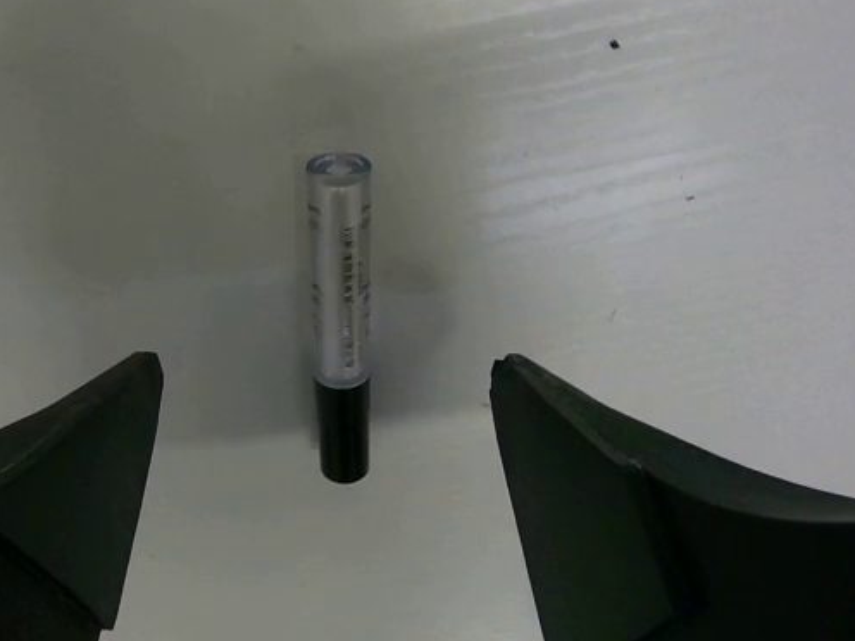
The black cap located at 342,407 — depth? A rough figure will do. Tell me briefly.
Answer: Depth: 175mm.
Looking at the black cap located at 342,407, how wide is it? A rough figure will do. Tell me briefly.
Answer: 13mm, roughly.
